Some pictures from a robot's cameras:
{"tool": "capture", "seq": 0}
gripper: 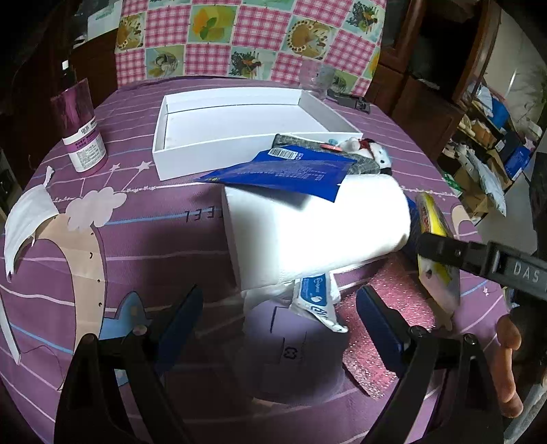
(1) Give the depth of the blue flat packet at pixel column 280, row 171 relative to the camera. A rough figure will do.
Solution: That's 5 inches.
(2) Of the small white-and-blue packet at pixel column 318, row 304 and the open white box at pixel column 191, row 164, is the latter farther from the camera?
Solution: yes
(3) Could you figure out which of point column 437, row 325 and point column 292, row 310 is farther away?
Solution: Point column 437, row 325 sits farther back.
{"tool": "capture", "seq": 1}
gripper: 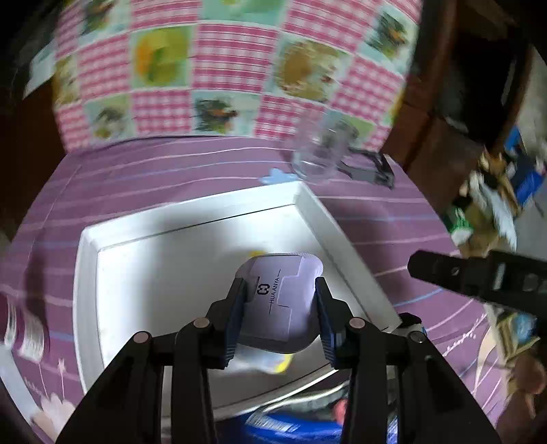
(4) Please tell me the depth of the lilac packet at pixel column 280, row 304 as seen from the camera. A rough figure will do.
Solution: 4 inches, roughly.
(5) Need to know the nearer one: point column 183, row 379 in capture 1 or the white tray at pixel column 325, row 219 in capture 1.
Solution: Point column 183, row 379 in capture 1 is nearer the lens.
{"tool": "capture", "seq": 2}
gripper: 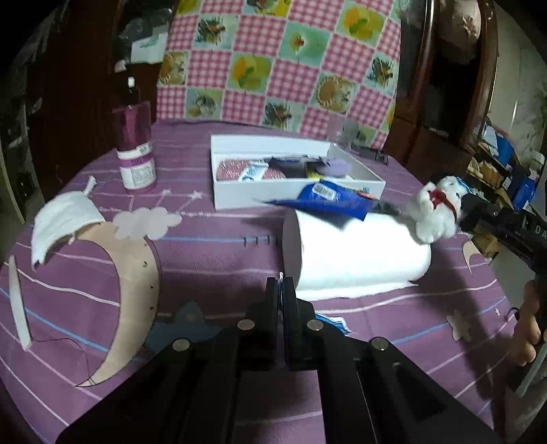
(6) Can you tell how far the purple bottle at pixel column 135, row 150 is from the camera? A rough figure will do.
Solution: 8 inches.
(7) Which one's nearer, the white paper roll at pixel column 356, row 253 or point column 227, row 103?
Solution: The white paper roll at pixel column 356, row 253 is closer to the camera.
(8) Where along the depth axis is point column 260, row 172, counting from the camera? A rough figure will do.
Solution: Estimated at 11 inches.
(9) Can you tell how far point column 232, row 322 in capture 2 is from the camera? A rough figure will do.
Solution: About 6 inches from the camera.
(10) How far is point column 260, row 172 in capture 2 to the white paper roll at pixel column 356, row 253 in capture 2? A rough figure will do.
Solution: Roughly 7 inches in a straight line.
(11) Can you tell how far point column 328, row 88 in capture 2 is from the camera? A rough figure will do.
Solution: I'd estimate 19 inches.
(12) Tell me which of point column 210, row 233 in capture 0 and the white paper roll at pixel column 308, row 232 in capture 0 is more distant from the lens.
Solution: That would be point column 210, row 233 in capture 0.
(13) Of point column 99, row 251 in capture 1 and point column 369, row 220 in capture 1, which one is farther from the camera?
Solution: Point column 369, row 220 in capture 1 is farther.
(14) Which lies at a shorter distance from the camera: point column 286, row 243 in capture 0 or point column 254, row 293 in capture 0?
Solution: Looks like point column 286, row 243 in capture 0.
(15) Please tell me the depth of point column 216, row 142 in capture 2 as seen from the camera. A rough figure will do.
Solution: It's roughly 14 inches from the lens.
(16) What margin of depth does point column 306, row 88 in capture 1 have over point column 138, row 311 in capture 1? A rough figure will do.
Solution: The gap is 6 inches.
